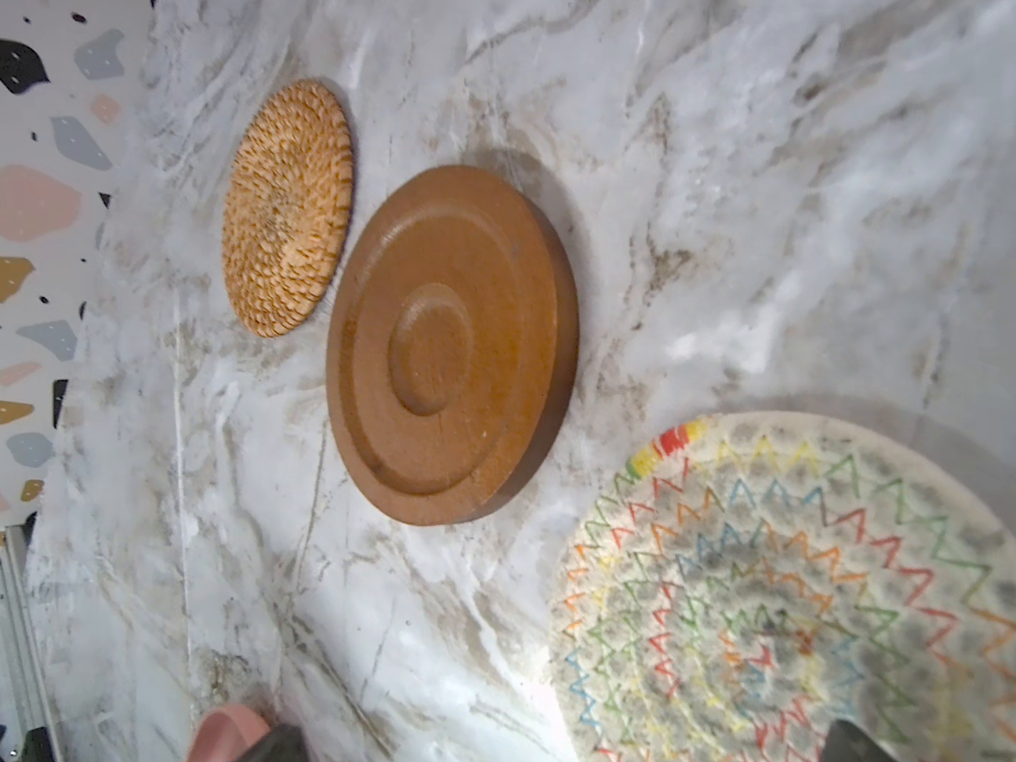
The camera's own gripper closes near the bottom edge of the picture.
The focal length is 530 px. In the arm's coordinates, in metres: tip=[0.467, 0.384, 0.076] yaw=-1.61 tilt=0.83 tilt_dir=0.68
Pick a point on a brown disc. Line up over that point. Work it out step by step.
Brown disc: at (457, 314)
Going straight down, the gripper lands at: (656, 689)
Error right in the image ≈ -0.065 m
Error up in the image ≈ 0.100 m
Image right, in the arm's axes = (cos(yaw), sin(yaw)) = (cos(-1.61), sin(-1.61)) = (-0.039, -0.999)
Image up, in the arm's axes = (-sin(yaw), cos(yaw)) = (0.999, -0.039)
Move = error right * image right + error up * image up = -0.065 * (-0.039, -0.999) + 0.100 * (0.999, -0.039) = (0.102, 0.061) m
Target = tip + move = (0.467, 0.384) + (0.102, 0.061) = (0.569, 0.445) m
Distance to move = sqrt(0.102^2 + 0.061^2) = 0.119 m
Lined up to begin with (within 0.02 m)? 0.119 >= 0.02, so no
